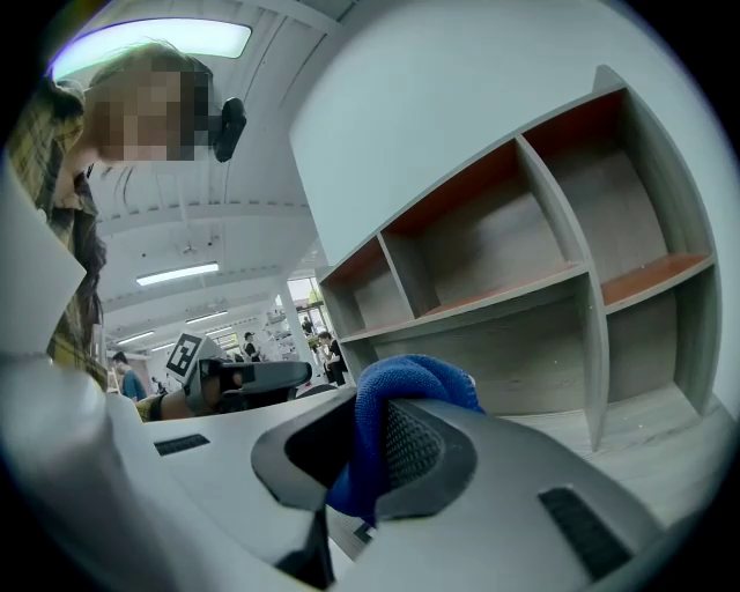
which nearer pixel [396, 253] or pixel [487, 428]: Pixel [487, 428].
distance camera to pixel [439, 334]: 451 millimetres.
the blue cloth near [369, 433] distance to camera: 85 millimetres.
pixel [511, 237] depth: 288 millimetres.
true distance pixel [315, 423] to the blue cloth near [369, 433]: 39 millimetres.
pixel [315, 423] range from camera: 64 millimetres.
point-to-point distance pixel [282, 371]–pixel [212, 354]: 108 millimetres.
pixel [212, 354] range from camera: 173 millimetres.
